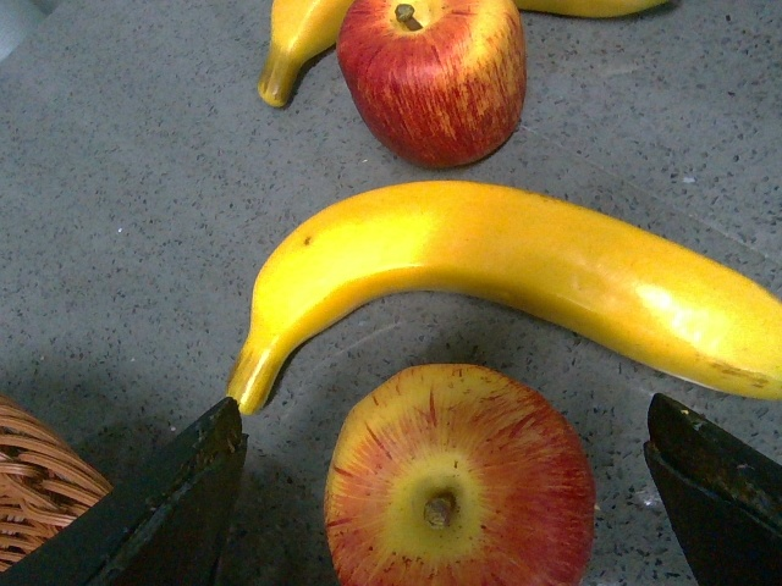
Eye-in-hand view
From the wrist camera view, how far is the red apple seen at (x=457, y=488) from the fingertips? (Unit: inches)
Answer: 0.8
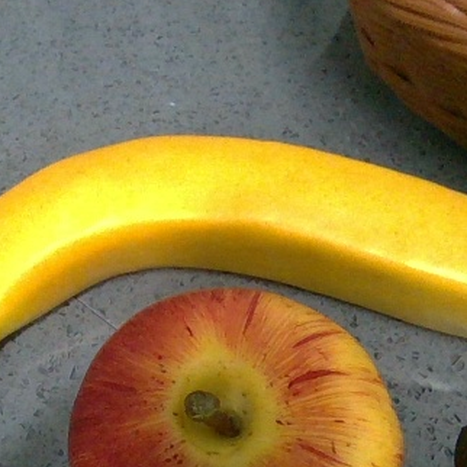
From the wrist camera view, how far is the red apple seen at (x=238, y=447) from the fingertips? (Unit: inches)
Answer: 0.3
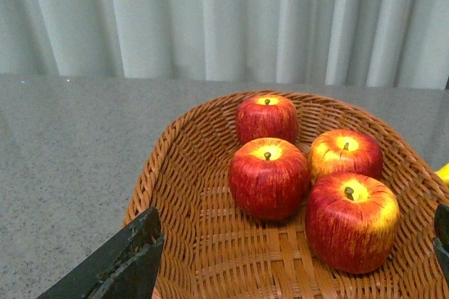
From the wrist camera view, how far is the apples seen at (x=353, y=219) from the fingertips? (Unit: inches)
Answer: 5.1
